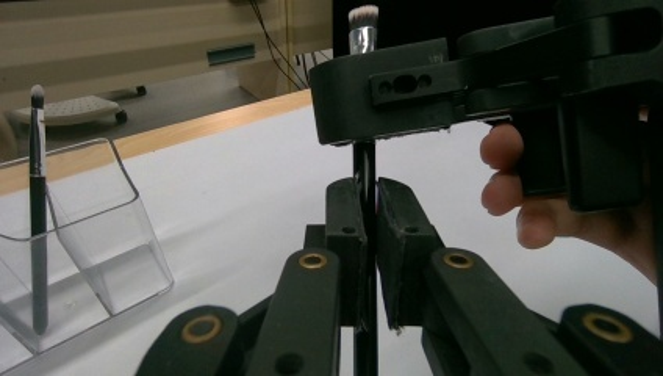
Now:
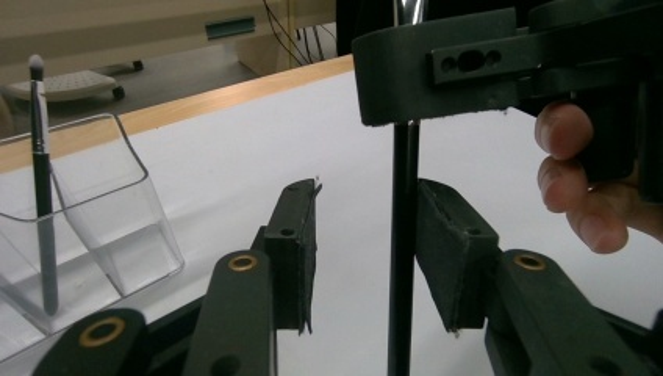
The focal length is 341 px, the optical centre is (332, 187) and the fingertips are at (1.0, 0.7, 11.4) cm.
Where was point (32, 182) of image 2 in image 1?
[28, 204]
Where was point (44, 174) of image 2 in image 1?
[40, 196]
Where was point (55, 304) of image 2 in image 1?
[44, 324]
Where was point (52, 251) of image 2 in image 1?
[44, 270]
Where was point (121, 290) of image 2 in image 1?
[110, 309]
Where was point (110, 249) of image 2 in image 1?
[101, 269]
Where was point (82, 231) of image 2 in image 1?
[74, 250]
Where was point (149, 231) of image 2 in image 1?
[140, 251]
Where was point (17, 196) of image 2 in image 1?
[14, 217]
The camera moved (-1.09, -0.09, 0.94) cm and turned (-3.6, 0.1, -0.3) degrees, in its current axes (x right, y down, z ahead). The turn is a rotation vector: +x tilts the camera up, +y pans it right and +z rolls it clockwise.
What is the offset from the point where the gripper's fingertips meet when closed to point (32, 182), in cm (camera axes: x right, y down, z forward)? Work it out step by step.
In image 1: (28, 204)
Lens distortion: small
Corrected for the turn = (28, 204) rotated by (3.6, -0.1, 0.3) degrees = (27, 181)
Shift in x = 27 - 32 = -5 px, too small to triangulate
Depth by eye: about 20.4 cm
Right of the camera: about -18.2 cm
Down from the camera: about -0.3 cm
From the fingertips = (right, down, depth) - fingertips = (-18.2, -0.3, 20.4) - (1.0, 0.7, 11.4) = (-19.2, -1.0, 9.0) cm
Is that point where the fingertips would close? no
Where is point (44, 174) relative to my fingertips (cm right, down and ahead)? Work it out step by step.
In image 1: (40, 196)
Lens distortion: small
Corrected for the turn = (40, 196) rotated by (3.6, -0.1, 0.3) degrees = (39, 173)
Shift in x = 39 - 44 = -5 px, too small to triangulate
Depth by eye: about 19.3 cm
Right of the camera: about -16.5 cm
Down from the camera: about -0.8 cm
From the fingertips = (right, down, depth) - fingertips = (-16.5, -0.8, 19.3) - (1.0, 0.7, 11.4) = (-17.5, -1.5, 7.9) cm
Is that point where the fingertips would close? no
